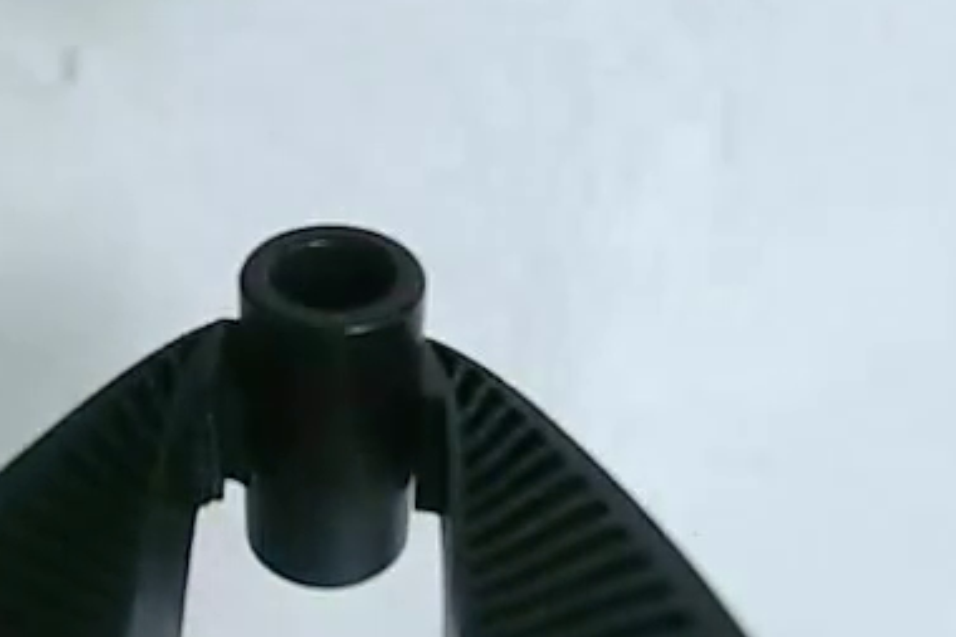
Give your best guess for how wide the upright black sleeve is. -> Close to 2.2 cm.
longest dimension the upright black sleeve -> around 4.4 cm
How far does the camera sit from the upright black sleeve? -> Depth: 12.9 cm.
